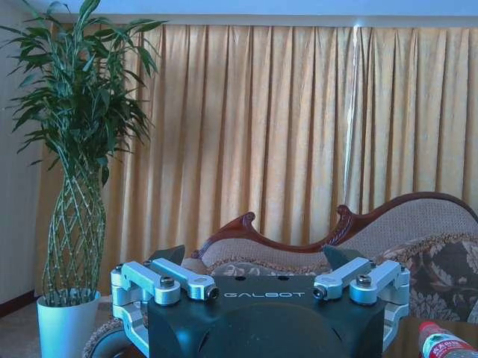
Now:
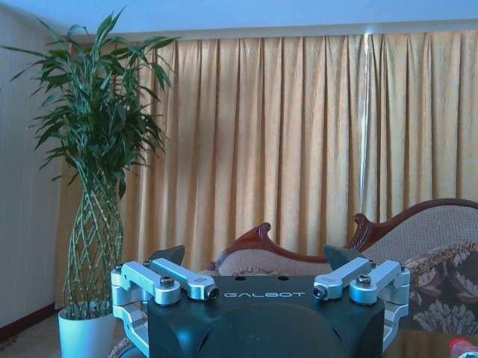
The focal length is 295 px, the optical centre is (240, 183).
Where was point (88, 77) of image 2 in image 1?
[70, 59]
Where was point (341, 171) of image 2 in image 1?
[326, 163]
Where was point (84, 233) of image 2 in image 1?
[65, 220]
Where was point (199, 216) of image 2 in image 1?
[183, 205]
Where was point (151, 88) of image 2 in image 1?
[136, 73]
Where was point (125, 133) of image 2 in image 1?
[109, 118]
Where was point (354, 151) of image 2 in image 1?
[339, 143]
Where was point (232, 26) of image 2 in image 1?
[221, 12]
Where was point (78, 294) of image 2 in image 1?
[57, 282]
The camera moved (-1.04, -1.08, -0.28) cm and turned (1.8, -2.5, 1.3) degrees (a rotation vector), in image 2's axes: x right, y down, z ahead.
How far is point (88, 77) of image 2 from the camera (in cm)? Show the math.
Match in image 1: (70, 59)
Lens distortion: small
With the camera's turn undone = (70, 59) rotated by (-1.8, 2.5, -1.3) degrees = (86, 76)
Shift in x = 86 - 88 = -2 px, too small to triangulate
Estimated depth ≈ 175.6 cm
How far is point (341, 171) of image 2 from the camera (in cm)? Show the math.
Match in image 1: (326, 163)
Lens distortion: small
With the camera's turn undone = (326, 163) rotated by (-1.8, 2.5, -1.3) degrees = (340, 170)
Shift in x = 340 - 341 = -1 px, too small to triangulate
Estimated depth ≈ 225.0 cm
